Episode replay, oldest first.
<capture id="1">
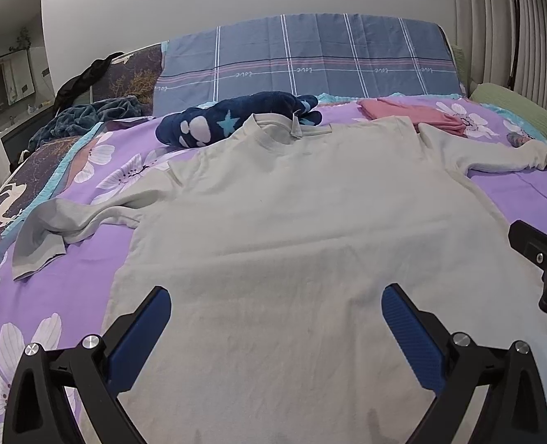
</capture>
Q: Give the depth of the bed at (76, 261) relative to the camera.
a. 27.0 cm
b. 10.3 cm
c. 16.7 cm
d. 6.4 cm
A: a. 27.0 cm
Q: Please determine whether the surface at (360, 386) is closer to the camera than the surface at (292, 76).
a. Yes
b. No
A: a. Yes
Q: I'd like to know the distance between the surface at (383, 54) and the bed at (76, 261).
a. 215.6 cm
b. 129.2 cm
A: b. 129.2 cm
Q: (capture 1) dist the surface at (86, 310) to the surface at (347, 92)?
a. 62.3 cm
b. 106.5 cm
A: b. 106.5 cm
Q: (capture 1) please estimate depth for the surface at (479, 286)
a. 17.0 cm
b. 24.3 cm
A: a. 17.0 cm
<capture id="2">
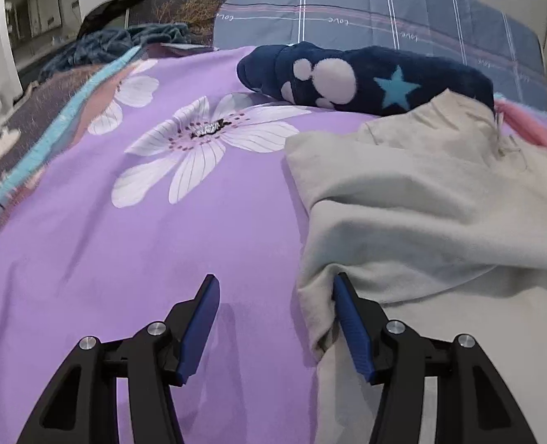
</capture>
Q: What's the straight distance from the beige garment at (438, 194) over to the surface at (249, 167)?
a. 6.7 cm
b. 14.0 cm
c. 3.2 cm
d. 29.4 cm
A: b. 14.0 cm
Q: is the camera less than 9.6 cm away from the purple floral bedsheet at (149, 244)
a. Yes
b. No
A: b. No
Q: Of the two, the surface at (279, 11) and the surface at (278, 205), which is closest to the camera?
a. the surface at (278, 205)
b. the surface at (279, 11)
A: a. the surface at (278, 205)
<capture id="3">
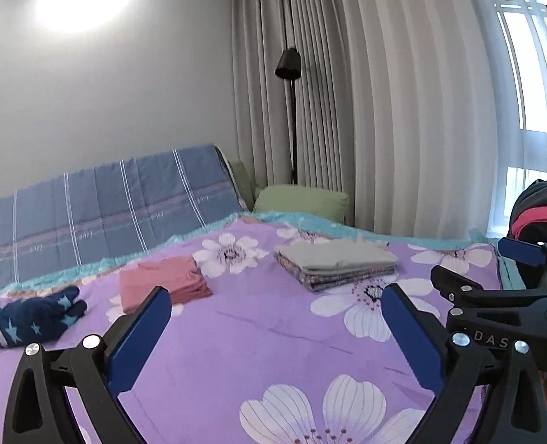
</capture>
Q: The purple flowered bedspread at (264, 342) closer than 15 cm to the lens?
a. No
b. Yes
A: a. No
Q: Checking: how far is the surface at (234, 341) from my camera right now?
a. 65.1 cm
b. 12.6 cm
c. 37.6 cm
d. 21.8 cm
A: c. 37.6 cm
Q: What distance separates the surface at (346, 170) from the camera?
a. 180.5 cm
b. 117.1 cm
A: b. 117.1 cm
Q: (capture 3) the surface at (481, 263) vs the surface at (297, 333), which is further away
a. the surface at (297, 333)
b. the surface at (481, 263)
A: b. the surface at (481, 263)
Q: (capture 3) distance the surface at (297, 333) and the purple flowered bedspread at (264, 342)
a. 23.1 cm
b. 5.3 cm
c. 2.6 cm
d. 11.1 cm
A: b. 5.3 cm
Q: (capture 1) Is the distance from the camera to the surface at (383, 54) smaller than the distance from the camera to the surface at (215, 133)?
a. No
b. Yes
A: a. No
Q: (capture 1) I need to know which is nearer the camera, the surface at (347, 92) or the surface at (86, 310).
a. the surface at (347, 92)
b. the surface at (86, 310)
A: b. the surface at (86, 310)
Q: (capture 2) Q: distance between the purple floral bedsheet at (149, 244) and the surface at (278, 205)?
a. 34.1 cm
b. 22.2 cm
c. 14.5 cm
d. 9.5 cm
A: d. 9.5 cm
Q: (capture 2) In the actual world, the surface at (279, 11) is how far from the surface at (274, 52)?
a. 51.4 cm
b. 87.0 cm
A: a. 51.4 cm
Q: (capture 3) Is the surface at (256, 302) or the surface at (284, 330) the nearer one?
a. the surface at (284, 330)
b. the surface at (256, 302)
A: a. the surface at (284, 330)
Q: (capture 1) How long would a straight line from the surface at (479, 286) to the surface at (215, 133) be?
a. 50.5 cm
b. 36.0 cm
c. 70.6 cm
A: a. 50.5 cm
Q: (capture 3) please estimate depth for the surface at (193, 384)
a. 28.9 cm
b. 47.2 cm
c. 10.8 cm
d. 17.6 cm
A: a. 28.9 cm
